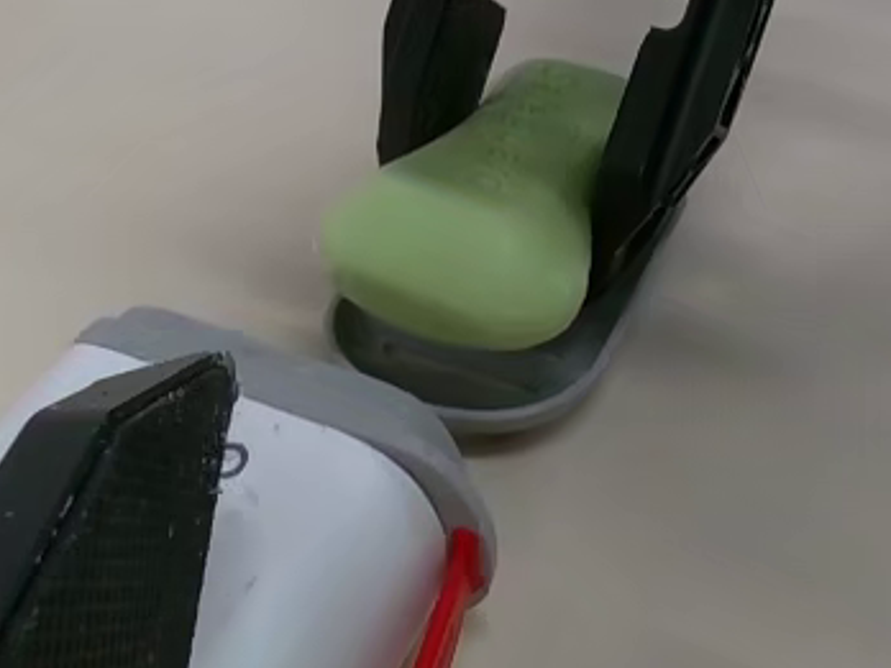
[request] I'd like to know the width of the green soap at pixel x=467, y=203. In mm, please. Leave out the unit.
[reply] 38
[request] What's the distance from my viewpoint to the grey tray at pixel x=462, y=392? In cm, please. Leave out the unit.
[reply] 17.3
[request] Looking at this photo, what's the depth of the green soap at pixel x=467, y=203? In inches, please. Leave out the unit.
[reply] 6.6
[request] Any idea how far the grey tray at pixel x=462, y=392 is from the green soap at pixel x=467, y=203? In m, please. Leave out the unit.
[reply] 0.032
